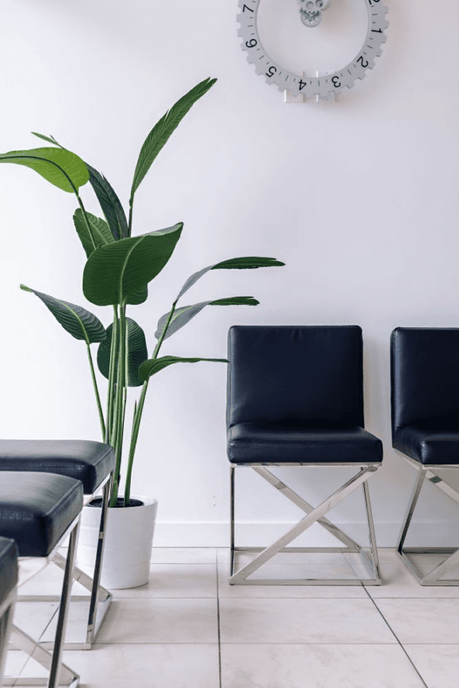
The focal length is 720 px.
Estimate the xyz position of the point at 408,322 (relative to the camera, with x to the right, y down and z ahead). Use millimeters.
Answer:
(716, -87, 2889)

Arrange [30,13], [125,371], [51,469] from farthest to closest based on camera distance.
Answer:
[30,13] → [125,371] → [51,469]

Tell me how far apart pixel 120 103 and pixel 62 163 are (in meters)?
0.85

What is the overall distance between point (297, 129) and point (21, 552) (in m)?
2.18

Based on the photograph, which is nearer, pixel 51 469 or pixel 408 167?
pixel 51 469

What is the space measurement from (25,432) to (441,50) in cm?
223

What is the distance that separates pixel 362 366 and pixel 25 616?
4.96 feet

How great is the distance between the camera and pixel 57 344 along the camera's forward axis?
9.32 ft

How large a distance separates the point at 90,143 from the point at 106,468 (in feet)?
4.89

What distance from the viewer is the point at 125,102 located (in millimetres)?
2836

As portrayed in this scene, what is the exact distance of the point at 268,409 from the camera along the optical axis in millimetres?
2699

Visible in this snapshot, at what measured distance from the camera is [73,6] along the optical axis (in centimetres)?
281

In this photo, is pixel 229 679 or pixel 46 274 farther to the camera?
pixel 46 274

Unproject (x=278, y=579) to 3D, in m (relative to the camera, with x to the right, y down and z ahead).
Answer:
(0.17, 0.80, 2.43)

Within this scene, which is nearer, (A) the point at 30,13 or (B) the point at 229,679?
(B) the point at 229,679

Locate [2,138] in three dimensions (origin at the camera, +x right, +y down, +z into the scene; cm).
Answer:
(-89, -80, 281)

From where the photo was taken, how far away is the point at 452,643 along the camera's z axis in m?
1.92

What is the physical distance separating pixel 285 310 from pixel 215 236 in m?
0.41

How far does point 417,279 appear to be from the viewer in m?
2.89

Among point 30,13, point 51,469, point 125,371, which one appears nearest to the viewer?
point 51,469

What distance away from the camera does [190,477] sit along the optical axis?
2.86 metres

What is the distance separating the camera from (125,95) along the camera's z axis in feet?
9.30

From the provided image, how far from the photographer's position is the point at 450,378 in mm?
2740
